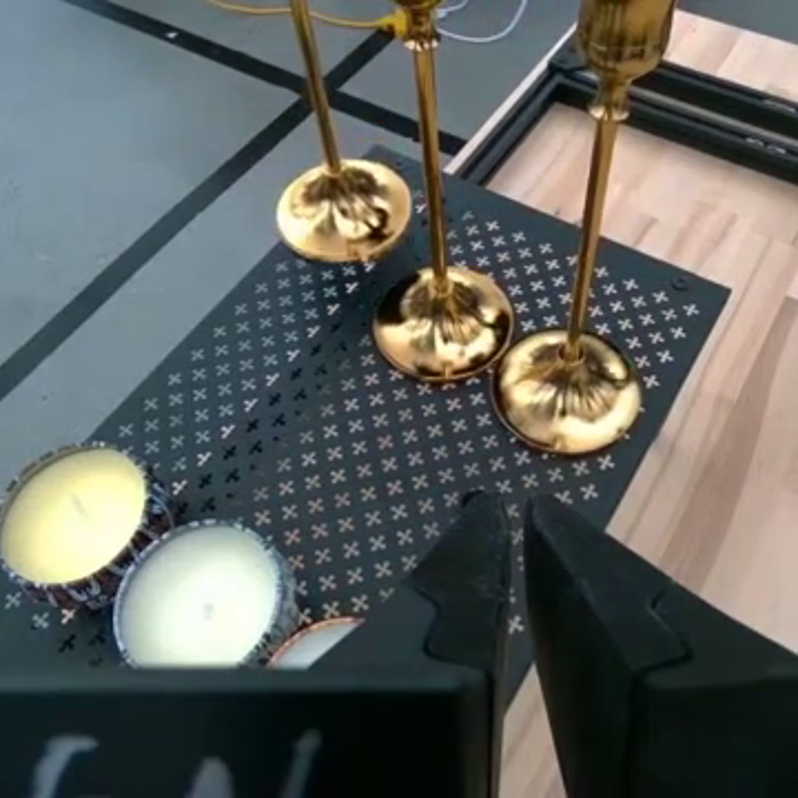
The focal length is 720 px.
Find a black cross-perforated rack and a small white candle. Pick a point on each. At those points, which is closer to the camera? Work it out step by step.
Black cross-perforated rack: at (298, 442), depth ≈ 32.1 cm
Small white candle: at (205, 612), depth ≈ 24.7 cm
Comparison: 24.7 < 32.1
Closer: small white candle
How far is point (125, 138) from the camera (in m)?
1.90
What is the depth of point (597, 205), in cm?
23.4
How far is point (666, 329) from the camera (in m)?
0.35
